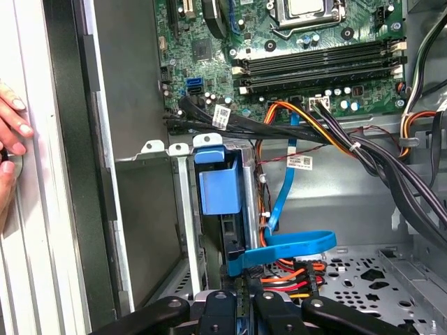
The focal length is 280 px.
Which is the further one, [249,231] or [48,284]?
[48,284]

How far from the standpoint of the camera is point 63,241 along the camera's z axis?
0.374 metres

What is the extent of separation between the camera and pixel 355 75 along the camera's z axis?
10.26 inches

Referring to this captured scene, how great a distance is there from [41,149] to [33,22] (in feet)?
0.536

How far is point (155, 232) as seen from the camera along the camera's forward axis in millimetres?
260

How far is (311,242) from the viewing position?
0.182m

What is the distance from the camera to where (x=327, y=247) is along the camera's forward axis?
18.1 centimetres

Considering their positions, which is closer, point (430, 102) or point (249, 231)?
point (249, 231)

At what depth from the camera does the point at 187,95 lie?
0.302 m

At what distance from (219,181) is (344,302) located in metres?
0.153

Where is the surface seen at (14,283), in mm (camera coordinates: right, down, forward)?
(-302, 163, 397)

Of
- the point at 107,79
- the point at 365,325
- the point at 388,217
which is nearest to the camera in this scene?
the point at 365,325

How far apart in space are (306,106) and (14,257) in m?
0.442

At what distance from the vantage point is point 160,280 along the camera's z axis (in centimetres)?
25.5

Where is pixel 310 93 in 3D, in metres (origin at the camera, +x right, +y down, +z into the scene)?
(0.088, -0.078, 0.275)

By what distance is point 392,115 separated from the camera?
10.92 inches

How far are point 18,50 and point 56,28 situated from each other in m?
0.281
